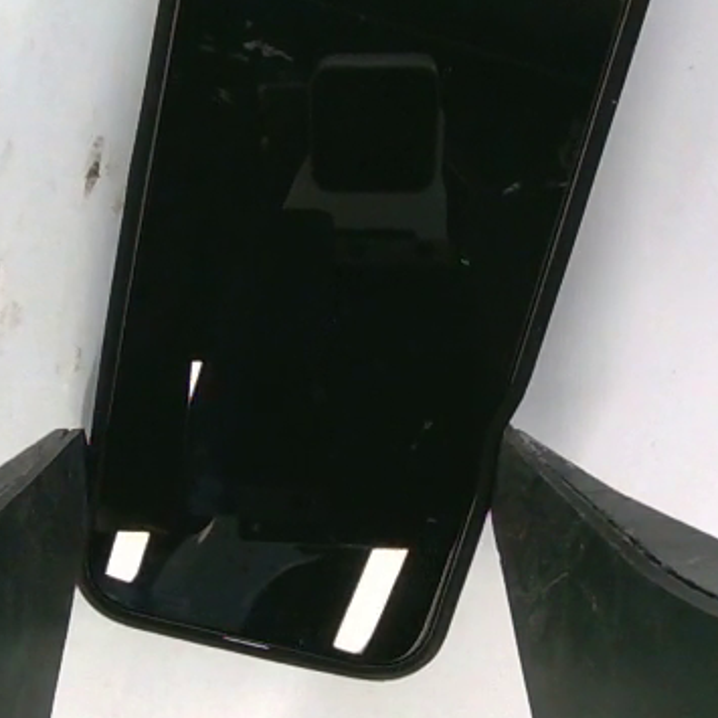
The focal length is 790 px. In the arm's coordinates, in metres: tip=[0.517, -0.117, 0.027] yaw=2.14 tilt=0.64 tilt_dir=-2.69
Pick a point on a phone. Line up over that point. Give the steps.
Phone: at (393, 45)
Going straight down, the gripper lands at: (288, 437)
Gap right in the picture ≈ 0.018 m
Gap up in the picture ≈ 0.071 m
Picture right, in the arm's axes = (cos(yaw), sin(yaw)) = (cos(2.14), sin(2.14)) = (-0.539, 0.842)
Picture up, in the arm's axes = (-sin(yaw), cos(yaw)) = (-0.842, -0.539)
Move = gap right × picture right + gap up × picture up = 0.018 × (-0.539, 0.842) + 0.071 × (-0.842, -0.539) = (-0.069, -0.023) m
Goal = tip + move = (0.517, -0.117) + (-0.069, -0.023) = (0.448, -0.140) m
Length of the move = √((-0.069)² + (-0.023)²) = 0.073 m
Lined up to begin with (within 0.02 m)? 0.073 ≥ 0.02, so no
